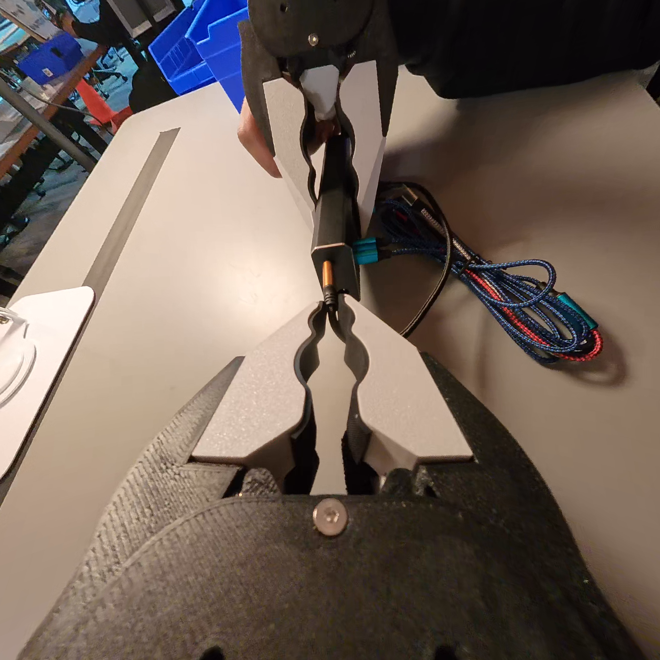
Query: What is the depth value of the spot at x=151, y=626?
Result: ~39 mm
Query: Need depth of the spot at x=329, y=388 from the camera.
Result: ~205 mm
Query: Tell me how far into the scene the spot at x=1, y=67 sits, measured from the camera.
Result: ~3302 mm
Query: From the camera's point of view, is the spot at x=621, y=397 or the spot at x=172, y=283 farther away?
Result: The spot at x=172, y=283
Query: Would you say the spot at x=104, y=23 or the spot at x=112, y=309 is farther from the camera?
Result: The spot at x=104, y=23
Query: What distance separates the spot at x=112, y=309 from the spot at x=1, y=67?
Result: ~5655 mm
